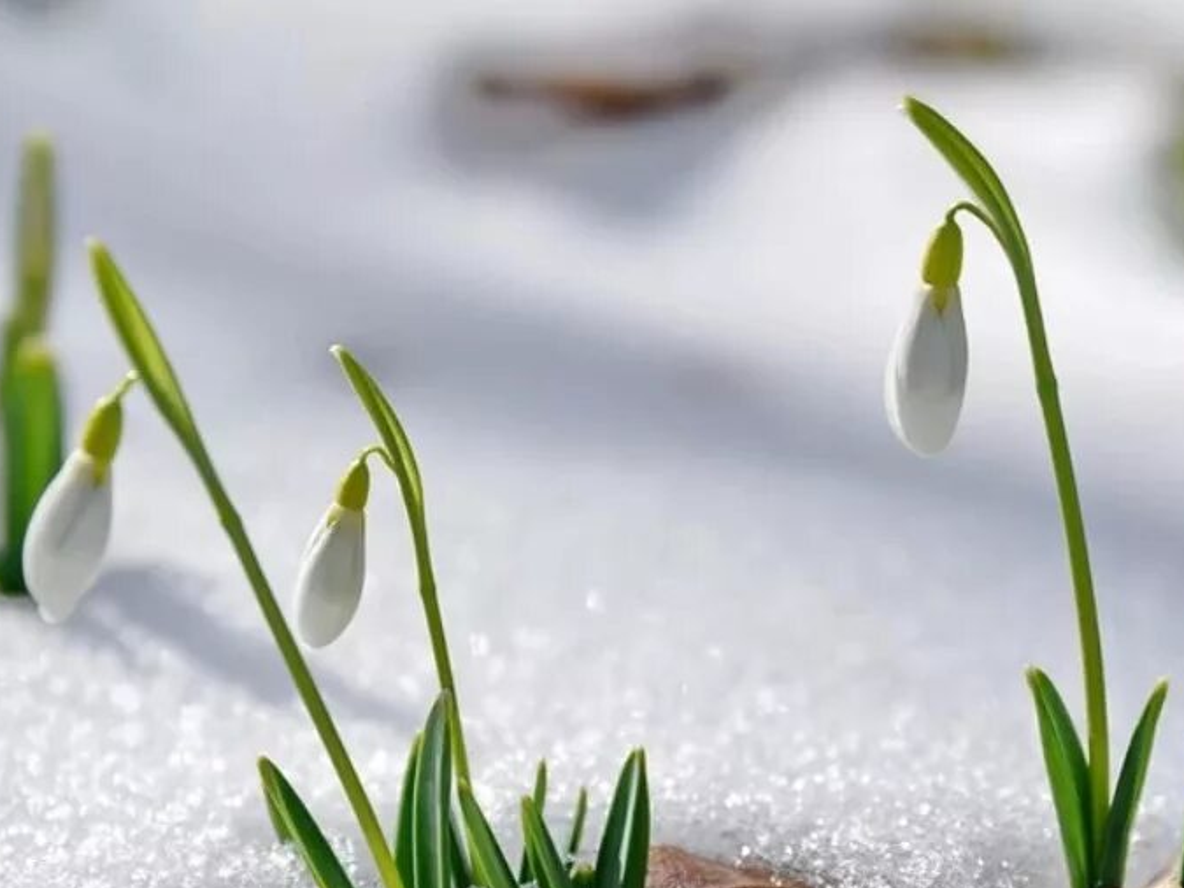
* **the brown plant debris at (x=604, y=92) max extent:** 6cm
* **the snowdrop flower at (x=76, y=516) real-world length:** 3cm
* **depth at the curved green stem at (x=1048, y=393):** 38cm
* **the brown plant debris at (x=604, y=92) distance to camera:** 77cm
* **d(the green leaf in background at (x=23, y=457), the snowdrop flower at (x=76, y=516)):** 13cm
